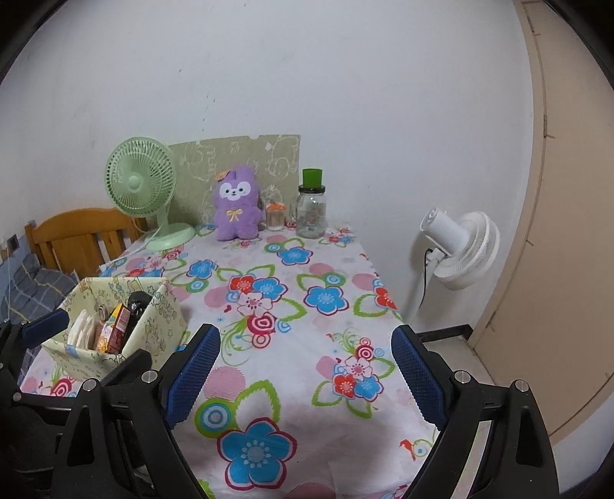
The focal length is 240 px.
Identify whichever of the spot at pixel x=119, y=288 and the spot at pixel x=406, y=295 lies farther from the camera.
the spot at pixel x=406, y=295

How far away does the spot at pixel x=250, y=388 sit from the point where this was shot in millimeters?
about 263 mm

Does the spot at pixel x=291, y=254 appear deeper in the image than the spot at pixel x=122, y=307? Answer yes or no.
yes

Estimate how far from the lens the spot at pixel x=202, y=371 is. (Unit: millimeters)
about 88 mm

